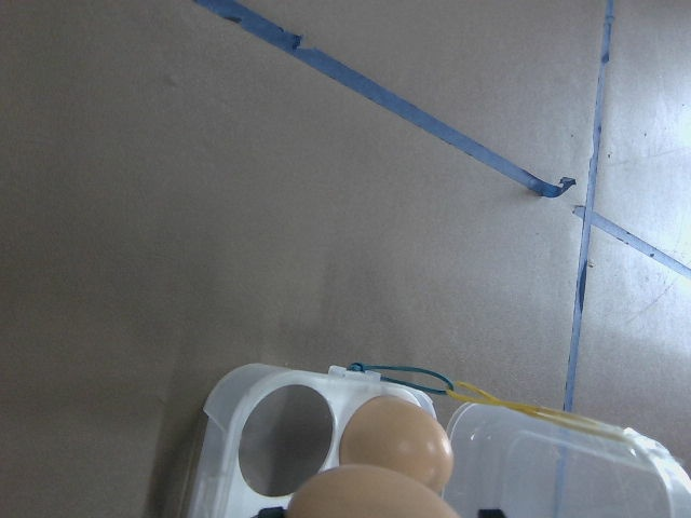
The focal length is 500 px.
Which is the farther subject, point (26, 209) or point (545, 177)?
point (545, 177)

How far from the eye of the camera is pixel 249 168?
0.221 meters

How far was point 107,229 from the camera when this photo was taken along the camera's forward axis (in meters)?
0.186

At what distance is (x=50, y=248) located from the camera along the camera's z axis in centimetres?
17.5

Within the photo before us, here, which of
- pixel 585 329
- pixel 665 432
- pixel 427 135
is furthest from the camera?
pixel 665 432

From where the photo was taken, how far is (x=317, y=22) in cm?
24.5

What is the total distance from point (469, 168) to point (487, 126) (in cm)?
3.5

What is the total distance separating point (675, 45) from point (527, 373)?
1.292 ft

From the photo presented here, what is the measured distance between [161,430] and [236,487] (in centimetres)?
3.7

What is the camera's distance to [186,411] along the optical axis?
20.1cm

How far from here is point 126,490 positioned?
187 millimetres

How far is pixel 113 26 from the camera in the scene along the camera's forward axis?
18.9 centimetres

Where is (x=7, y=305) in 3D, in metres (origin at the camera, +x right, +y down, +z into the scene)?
(-0.113, 0.015, 0.167)

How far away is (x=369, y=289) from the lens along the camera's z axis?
0.259 metres

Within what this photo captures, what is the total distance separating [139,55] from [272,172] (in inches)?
2.73

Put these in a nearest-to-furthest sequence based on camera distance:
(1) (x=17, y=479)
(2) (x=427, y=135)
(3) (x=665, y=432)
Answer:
(1) (x=17, y=479) → (2) (x=427, y=135) → (3) (x=665, y=432)

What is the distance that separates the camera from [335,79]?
24.9 cm

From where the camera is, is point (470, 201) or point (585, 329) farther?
point (585, 329)

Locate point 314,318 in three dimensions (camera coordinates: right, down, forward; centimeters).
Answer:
(-1.5, 2.7, 23.9)

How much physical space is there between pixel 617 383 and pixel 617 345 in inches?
1.21

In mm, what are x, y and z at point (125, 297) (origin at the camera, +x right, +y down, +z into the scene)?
(-83, 13, 189)

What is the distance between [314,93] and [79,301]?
14.0 cm

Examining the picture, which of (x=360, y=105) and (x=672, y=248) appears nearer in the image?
(x=360, y=105)
